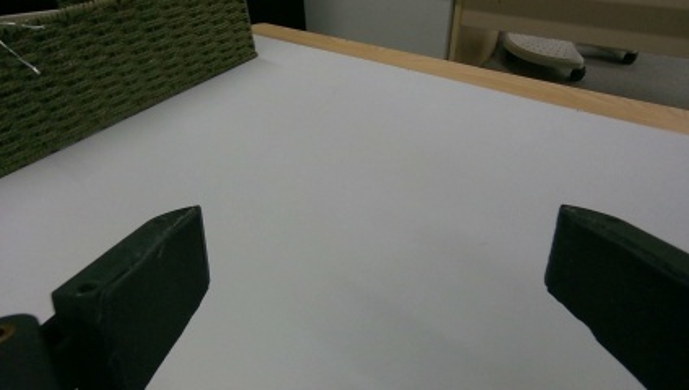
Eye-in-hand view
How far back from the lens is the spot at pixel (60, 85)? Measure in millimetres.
353

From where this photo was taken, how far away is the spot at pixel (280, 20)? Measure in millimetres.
1369

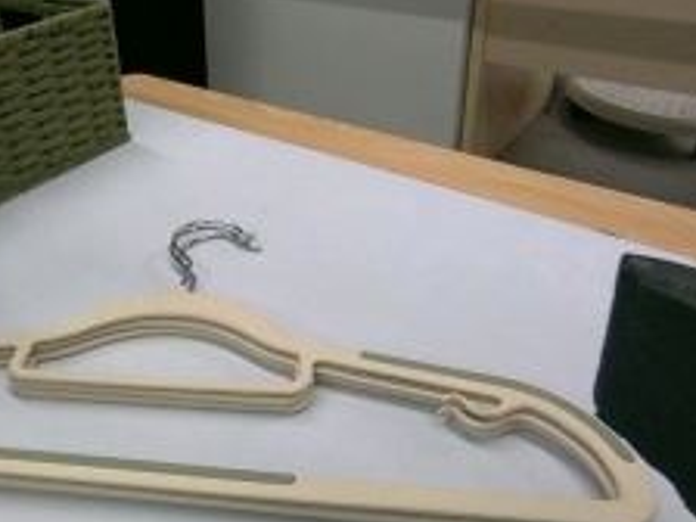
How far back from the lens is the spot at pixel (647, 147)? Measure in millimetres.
1850

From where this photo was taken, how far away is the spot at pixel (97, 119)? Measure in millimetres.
522

